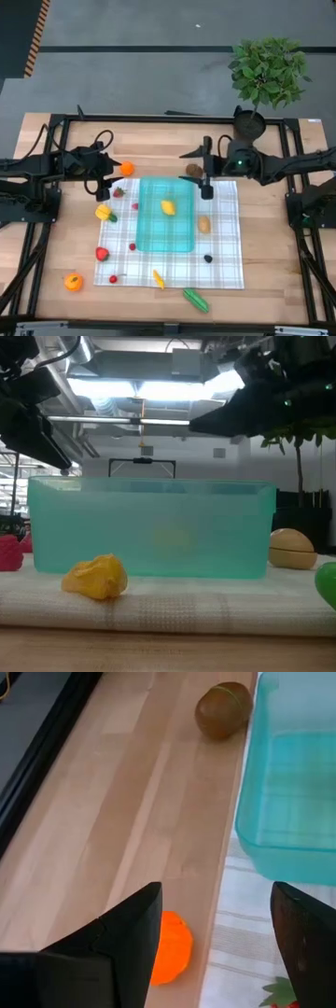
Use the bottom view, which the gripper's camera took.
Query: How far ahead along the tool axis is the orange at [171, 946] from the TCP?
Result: about 7.0 cm
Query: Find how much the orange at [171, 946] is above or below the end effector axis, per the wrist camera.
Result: down by 7.9 cm
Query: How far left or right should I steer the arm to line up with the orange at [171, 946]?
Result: left by 2.4 cm
